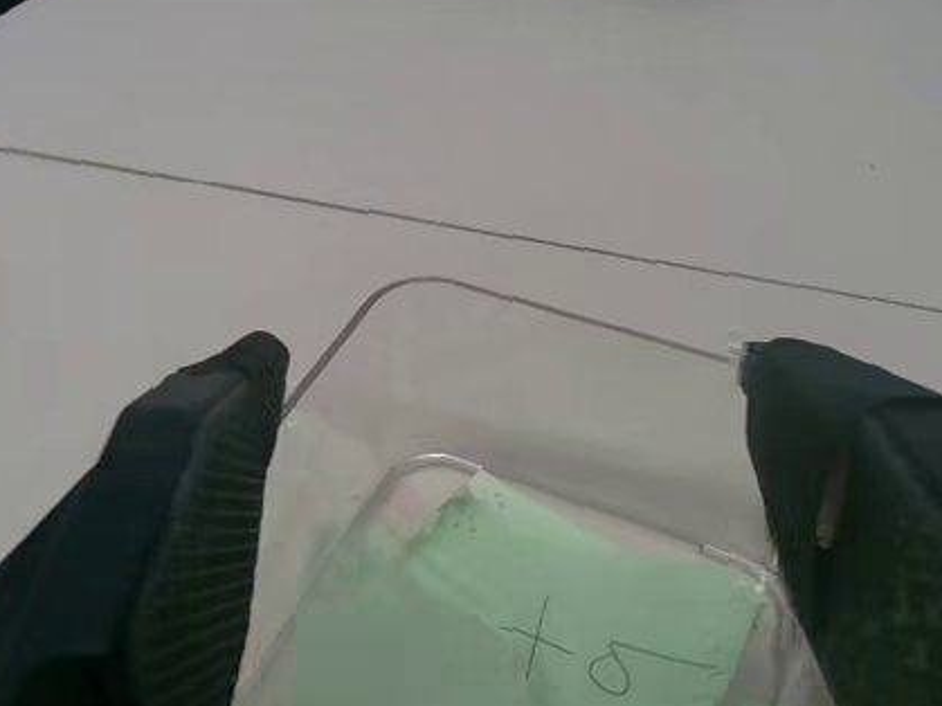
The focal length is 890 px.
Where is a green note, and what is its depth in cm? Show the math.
Position in the image: (628, 637)
Edges: (432, 590), (720, 700)
Span in pixels = √((720 - 432)² + (700 - 590)²) = 308 px
True span ≈ 5.8 cm
Depth = focal length × true span / span in pixels = 890 × 5.8 / 308 = 16.8 cm
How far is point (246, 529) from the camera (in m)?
0.085
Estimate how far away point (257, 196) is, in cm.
30.3
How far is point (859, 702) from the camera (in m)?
0.072
